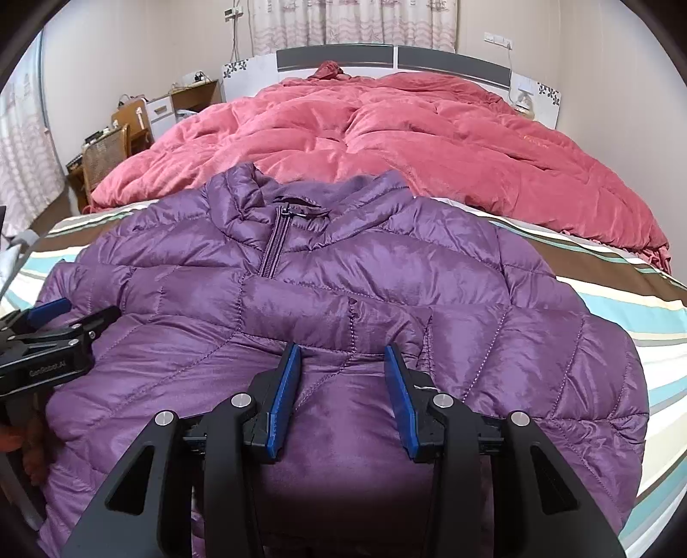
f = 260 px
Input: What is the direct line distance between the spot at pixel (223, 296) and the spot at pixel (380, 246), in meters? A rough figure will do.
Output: 0.10
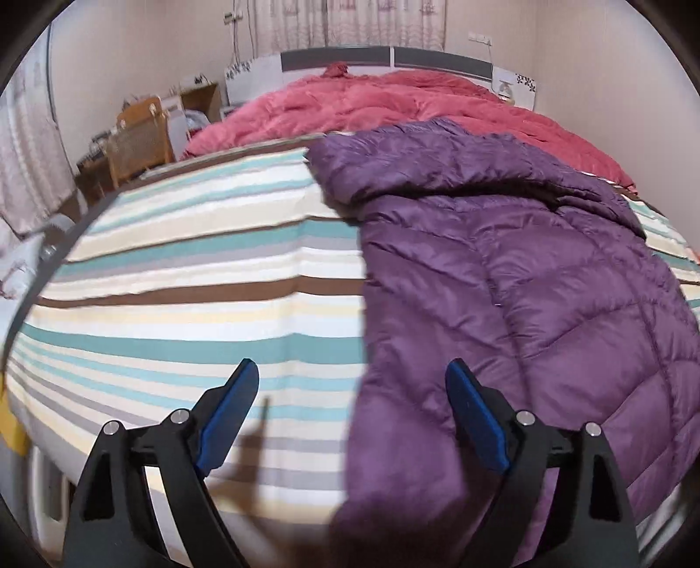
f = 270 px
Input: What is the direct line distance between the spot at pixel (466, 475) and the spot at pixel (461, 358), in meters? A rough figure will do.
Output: 0.05
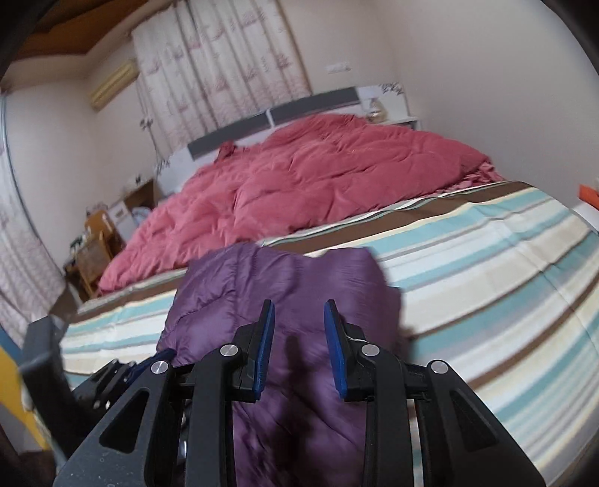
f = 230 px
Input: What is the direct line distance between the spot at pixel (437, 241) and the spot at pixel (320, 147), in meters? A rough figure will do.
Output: 0.83
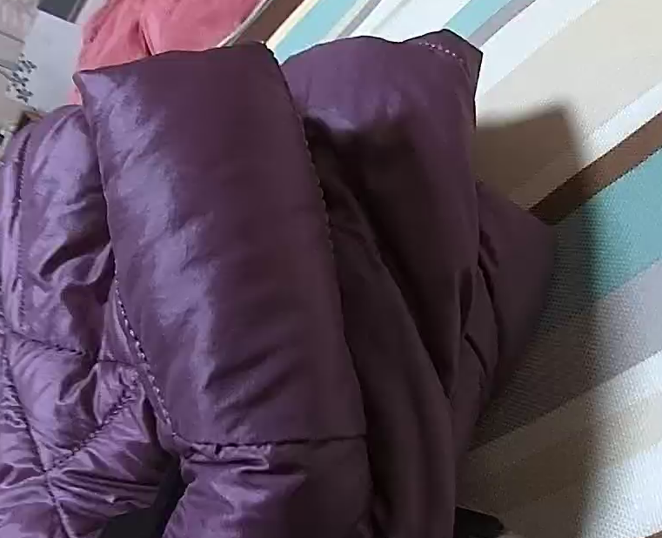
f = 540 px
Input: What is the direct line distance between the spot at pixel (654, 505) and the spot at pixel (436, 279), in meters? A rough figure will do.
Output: 0.06
